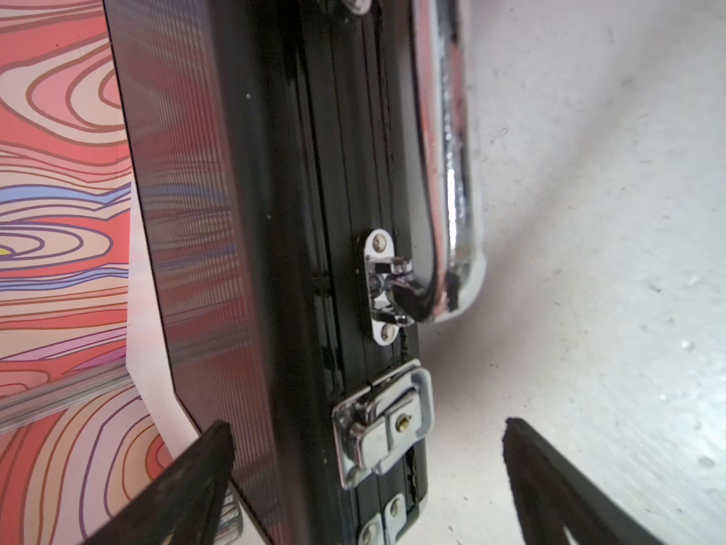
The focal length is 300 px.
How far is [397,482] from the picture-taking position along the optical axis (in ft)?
0.375

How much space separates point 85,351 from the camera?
1.755 feet

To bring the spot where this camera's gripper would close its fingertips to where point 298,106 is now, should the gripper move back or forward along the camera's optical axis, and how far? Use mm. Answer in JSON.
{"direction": "back", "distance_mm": 17}

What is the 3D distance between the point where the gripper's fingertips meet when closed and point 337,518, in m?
0.026

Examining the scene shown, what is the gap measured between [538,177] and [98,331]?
68.4cm

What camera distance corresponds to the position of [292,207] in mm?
80

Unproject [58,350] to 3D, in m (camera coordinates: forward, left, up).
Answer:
(0.501, 0.503, -0.120)

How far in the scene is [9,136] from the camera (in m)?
0.323

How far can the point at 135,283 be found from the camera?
440 mm

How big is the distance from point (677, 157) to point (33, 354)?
2.435ft

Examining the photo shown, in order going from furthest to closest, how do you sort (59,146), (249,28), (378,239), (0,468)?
(0,468)
(59,146)
(378,239)
(249,28)

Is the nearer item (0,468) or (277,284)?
(277,284)

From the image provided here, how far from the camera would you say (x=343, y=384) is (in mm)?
95

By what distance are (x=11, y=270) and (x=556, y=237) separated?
0.601 meters

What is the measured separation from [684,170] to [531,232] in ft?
0.157

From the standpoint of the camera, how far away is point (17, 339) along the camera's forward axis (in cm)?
44.7

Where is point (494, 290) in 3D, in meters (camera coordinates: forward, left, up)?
(0.143, -0.062, -0.008)

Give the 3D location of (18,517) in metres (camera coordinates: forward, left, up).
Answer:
(0.411, 0.464, -0.308)

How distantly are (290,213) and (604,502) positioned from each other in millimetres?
91

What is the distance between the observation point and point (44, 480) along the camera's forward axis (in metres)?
0.449

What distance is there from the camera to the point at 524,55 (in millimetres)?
120

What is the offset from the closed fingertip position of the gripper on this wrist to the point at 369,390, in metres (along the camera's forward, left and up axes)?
(0.002, -0.002, 0.014)

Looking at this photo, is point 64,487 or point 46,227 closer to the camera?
point 46,227

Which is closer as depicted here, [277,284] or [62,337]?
[277,284]

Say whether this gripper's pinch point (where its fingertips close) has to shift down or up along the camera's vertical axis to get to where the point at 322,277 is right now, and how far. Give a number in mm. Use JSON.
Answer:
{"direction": "up", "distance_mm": 48}

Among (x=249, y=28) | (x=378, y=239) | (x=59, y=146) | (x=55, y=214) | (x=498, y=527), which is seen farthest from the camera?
(x=55, y=214)

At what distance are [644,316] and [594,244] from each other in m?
0.030
